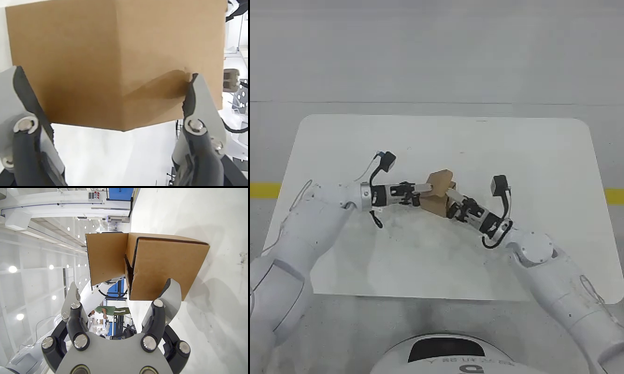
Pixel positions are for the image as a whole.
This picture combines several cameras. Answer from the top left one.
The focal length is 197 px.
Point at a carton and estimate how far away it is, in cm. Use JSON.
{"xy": [116, 57], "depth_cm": 10.4}
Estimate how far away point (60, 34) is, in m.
0.111
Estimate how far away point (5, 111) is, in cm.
8.1
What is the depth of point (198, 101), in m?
0.101
